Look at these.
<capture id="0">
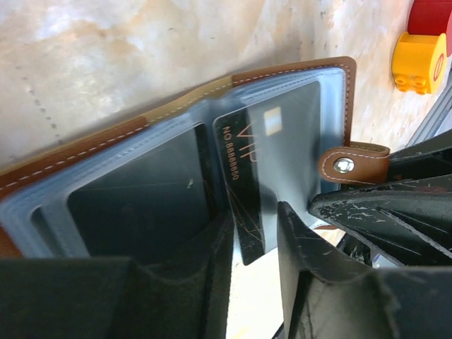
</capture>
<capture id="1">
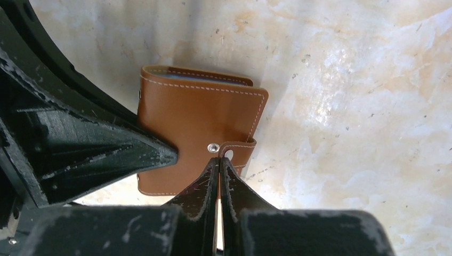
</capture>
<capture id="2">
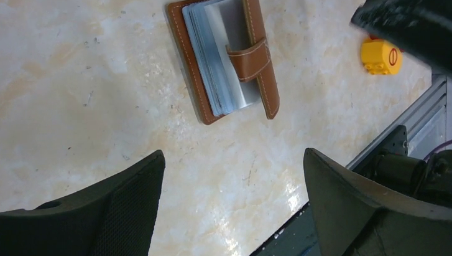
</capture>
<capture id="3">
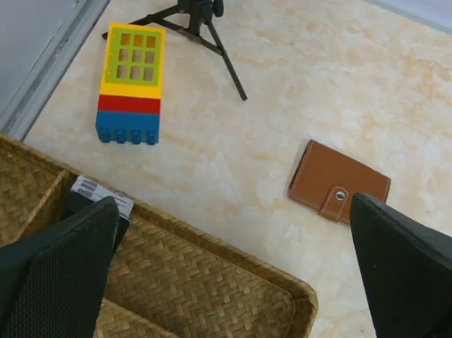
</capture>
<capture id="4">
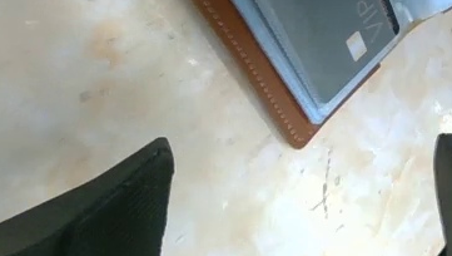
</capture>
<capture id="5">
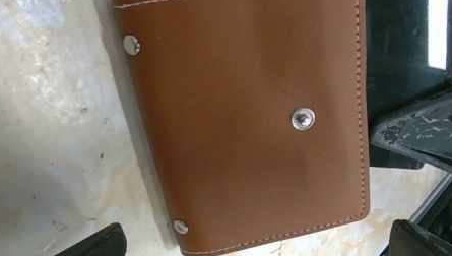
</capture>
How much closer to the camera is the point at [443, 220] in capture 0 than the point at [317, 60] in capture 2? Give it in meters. 0.183 meters
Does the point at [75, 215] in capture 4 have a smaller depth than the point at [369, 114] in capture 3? yes
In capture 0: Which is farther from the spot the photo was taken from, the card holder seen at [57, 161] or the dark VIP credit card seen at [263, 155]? the dark VIP credit card
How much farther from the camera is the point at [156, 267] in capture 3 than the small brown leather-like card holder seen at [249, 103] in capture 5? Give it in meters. 0.222 meters
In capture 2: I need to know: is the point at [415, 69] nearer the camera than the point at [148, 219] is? no
